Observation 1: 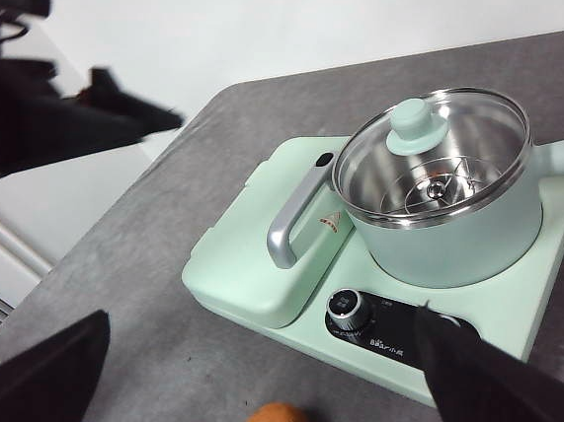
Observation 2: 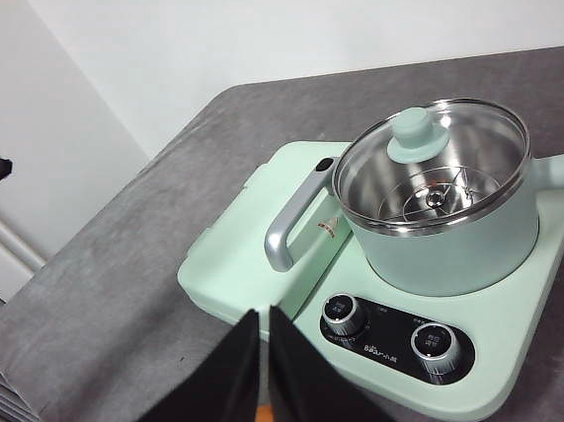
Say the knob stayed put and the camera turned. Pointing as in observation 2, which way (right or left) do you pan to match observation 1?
right
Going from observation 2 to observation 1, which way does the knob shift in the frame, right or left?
left
